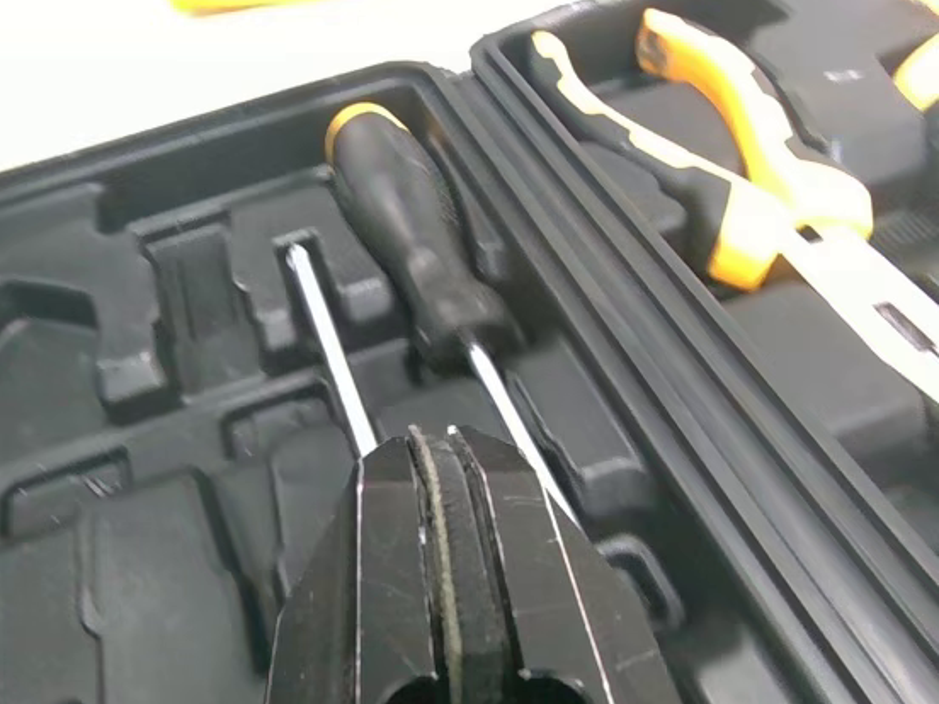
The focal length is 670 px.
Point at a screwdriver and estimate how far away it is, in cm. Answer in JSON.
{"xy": [392, 191], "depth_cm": 15.7}
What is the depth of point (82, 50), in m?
0.273
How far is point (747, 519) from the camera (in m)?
0.104
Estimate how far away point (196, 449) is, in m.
0.140
